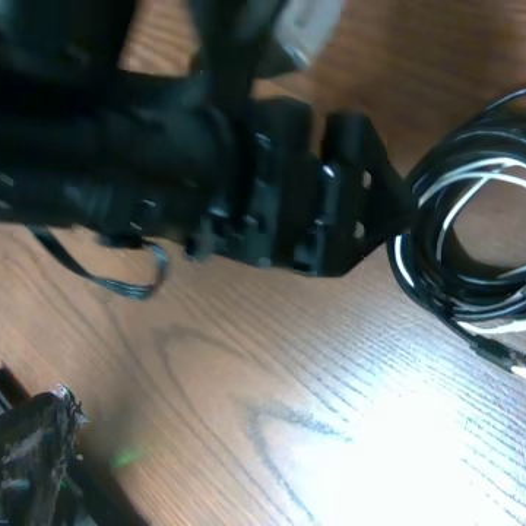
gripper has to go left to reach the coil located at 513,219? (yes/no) No
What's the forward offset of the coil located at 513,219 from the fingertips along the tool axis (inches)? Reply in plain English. Moving straight along its axis, the tool tip reaches the level of the coil located at 513,219 after 6.9 in.
